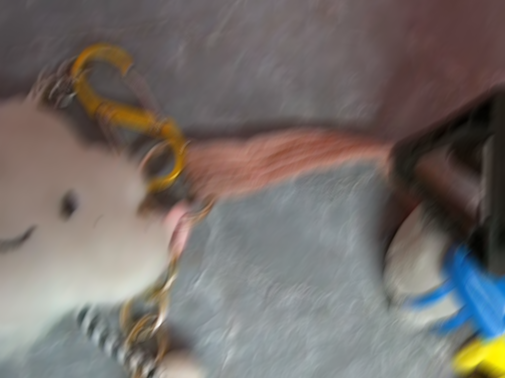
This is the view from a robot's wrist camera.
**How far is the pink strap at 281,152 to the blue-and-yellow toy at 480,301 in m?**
My estimate is 0.109 metres.

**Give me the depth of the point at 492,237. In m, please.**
It's roughly 0.160 metres from the lens.

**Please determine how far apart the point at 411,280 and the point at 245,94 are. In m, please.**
About 0.111 metres apart.

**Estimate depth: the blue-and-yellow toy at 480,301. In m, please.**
I'd estimate 0.183 metres.

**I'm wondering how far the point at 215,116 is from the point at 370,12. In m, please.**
Just about 0.103 metres.

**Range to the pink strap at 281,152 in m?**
It's roughly 0.229 metres from the lens.

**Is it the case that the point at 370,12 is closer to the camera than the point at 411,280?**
Nope.

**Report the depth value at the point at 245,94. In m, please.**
Maybe 0.230 metres.

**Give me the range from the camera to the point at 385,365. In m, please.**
It's about 0.236 metres away.

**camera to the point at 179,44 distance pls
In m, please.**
That's 0.223 metres.

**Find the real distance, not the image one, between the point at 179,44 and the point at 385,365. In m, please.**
It's about 0.172 metres.

